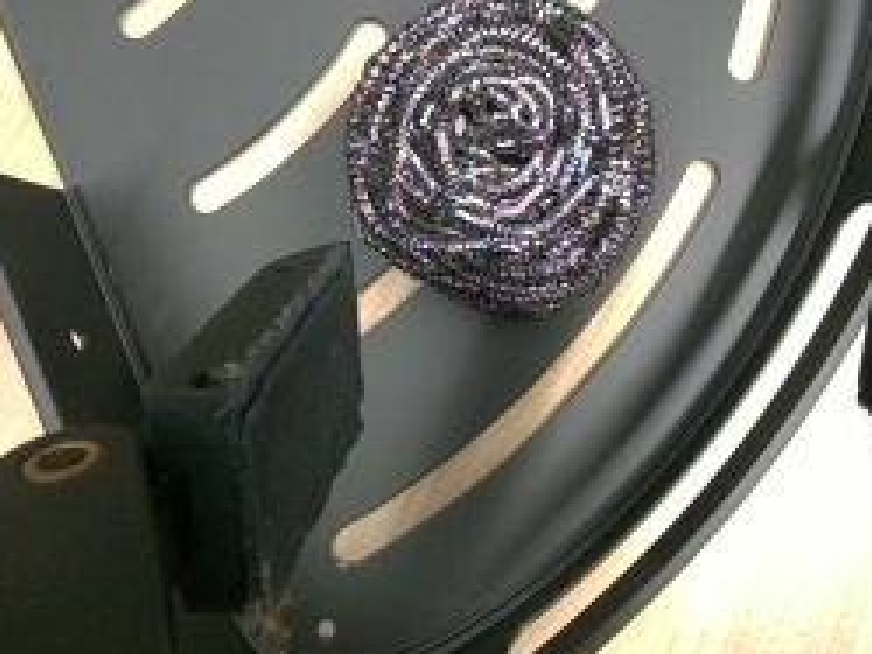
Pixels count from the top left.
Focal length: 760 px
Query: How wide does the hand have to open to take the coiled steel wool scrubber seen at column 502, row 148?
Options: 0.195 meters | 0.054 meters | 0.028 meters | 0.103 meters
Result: 0.054 meters
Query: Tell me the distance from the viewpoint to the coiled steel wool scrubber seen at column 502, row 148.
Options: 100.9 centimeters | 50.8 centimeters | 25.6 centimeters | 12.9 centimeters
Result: 12.9 centimeters
